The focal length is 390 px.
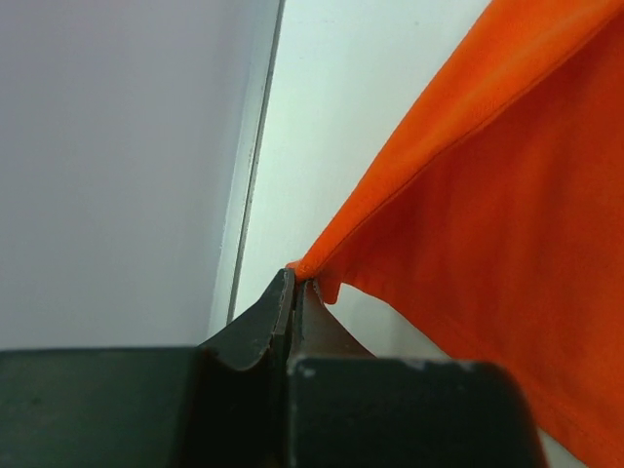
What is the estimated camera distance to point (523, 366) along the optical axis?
20.4cm

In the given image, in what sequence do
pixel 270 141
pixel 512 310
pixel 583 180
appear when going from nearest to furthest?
pixel 583 180
pixel 512 310
pixel 270 141

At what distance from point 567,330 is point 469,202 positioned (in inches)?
3.15

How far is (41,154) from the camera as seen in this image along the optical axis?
0.721 ft

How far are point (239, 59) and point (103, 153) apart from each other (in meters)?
0.142

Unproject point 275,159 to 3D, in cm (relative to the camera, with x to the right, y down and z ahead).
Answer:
(-2.8, -6.4, 31.1)

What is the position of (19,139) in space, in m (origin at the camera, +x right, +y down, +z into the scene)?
(-0.161, -0.054, 0.209)

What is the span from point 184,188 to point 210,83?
0.087 meters

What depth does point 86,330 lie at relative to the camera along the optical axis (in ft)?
0.883

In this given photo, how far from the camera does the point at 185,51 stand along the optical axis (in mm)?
281

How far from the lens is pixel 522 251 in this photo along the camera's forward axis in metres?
0.197

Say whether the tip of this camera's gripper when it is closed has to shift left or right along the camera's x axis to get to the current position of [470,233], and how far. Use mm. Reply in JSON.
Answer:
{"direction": "right", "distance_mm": 93}

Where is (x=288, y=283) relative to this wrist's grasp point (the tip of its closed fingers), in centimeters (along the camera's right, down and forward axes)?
(-0.2, -0.2, -2.1)

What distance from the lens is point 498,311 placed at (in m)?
0.207

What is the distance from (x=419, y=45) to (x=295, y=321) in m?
0.218

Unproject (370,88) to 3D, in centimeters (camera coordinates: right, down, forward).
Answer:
(4.1, -10.3, 26.3)

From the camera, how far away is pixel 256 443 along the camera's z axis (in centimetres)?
6.4

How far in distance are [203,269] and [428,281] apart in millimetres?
207

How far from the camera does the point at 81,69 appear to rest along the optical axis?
0.741 feet

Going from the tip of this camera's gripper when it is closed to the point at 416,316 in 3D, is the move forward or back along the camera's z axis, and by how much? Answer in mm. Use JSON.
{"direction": "forward", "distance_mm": 86}

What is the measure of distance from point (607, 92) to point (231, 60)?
0.261 metres

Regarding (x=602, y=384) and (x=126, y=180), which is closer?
(x=602, y=384)

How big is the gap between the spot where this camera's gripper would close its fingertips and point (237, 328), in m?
0.060

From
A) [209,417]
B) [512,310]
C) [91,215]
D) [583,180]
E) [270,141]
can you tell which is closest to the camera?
[209,417]

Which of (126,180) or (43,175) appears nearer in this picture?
(43,175)

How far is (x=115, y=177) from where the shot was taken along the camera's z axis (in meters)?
0.260

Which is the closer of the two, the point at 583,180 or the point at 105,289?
the point at 583,180
